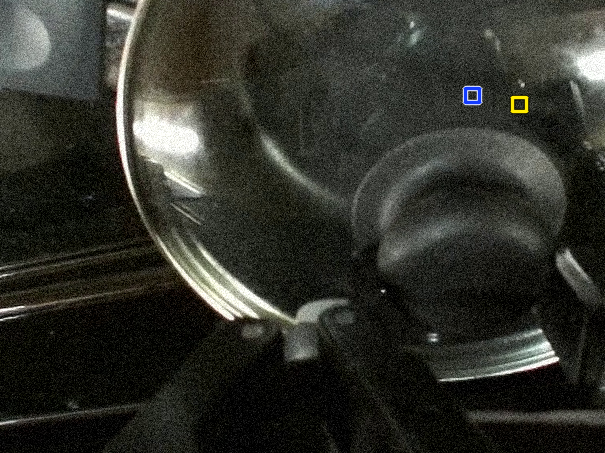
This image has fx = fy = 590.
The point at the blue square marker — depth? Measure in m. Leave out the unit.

0.176

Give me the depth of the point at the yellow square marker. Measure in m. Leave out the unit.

0.176

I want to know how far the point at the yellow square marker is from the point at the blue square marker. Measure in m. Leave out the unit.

0.015

